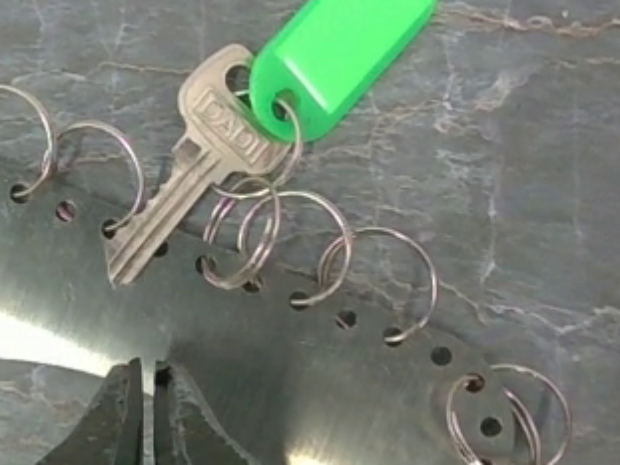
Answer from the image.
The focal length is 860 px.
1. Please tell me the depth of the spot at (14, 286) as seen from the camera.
The spot at (14, 286) sits about 0.169 meters away.
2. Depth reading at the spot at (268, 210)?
The depth is 0.180 meters.
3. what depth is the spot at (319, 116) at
Roughly 0.179 meters.
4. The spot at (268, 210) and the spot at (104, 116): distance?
Somewhere around 0.039 meters.
